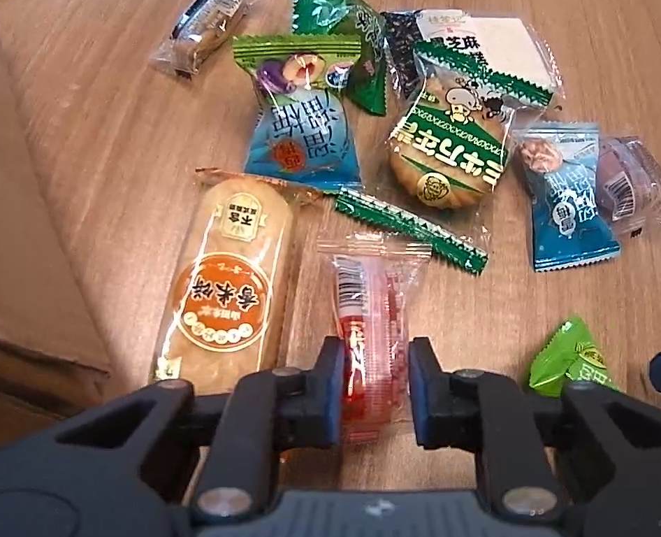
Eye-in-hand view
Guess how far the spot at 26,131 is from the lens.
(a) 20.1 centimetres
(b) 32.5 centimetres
(a) 20.1 centimetres
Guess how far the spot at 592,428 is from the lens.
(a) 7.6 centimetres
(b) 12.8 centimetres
(a) 7.6 centimetres
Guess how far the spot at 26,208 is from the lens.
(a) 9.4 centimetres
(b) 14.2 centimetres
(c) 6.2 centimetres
(b) 14.2 centimetres
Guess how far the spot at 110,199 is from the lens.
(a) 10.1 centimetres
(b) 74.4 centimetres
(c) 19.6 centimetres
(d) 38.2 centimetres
(c) 19.6 centimetres
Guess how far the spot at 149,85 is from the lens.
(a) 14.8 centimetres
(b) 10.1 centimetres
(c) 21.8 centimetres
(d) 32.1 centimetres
(c) 21.8 centimetres
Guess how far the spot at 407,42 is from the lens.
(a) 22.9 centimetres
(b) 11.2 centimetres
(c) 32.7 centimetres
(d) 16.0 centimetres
(a) 22.9 centimetres
